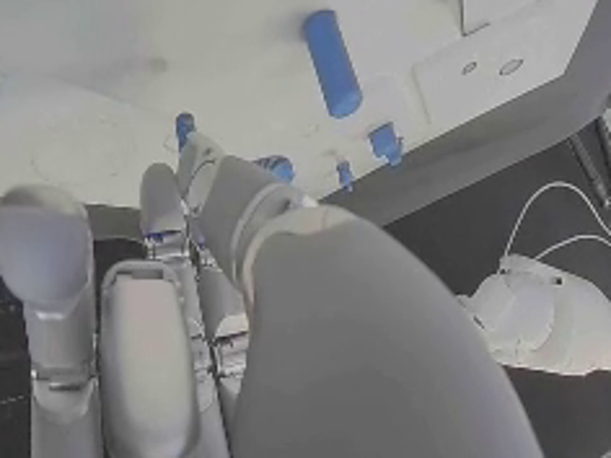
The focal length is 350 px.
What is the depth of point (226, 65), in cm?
16.9
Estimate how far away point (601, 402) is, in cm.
80.2
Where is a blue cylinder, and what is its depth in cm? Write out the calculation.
Position in the image: (322, 34)
Opposite edges: (316, 15), (349, 116)
Size in pixels = √((349 - 316)² + (116 - 15)²) = 106 px
Physical size ≈ 4.3 cm
Distance = focal length · physical size / size in pixels = 350 · 4.3 / 106 = 14.2 cm
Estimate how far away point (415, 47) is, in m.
0.202
